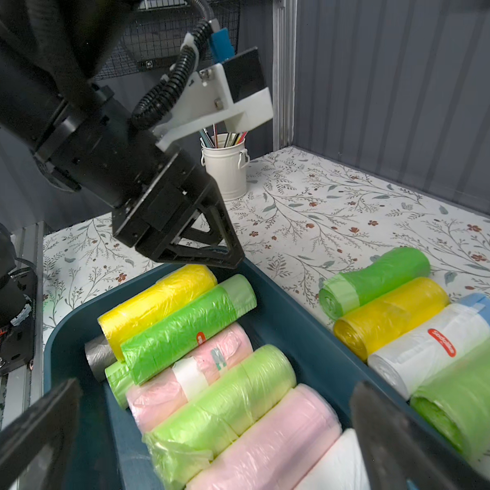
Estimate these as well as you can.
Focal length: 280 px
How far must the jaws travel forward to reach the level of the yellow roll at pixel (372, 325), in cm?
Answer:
16.6 centimeters
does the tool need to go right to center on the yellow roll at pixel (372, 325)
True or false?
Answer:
true
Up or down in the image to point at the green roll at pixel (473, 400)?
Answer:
down
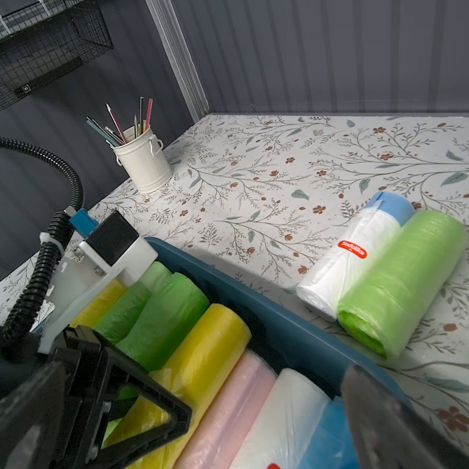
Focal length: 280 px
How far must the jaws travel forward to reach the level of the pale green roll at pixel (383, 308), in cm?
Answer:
11.1 centimeters
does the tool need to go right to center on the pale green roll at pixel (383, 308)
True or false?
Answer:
true
